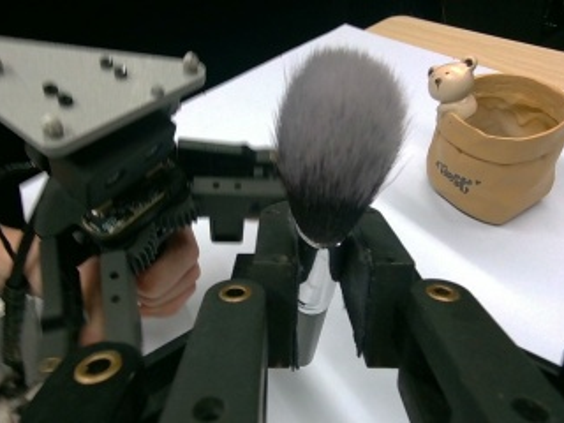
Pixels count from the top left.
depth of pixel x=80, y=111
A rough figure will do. 13 cm.
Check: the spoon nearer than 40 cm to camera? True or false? I'd need a view that shows the spoon, and this one doesn't.
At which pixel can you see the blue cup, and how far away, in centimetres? The camera can't see the blue cup from here.
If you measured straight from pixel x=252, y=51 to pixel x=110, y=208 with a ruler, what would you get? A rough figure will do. 84 cm.
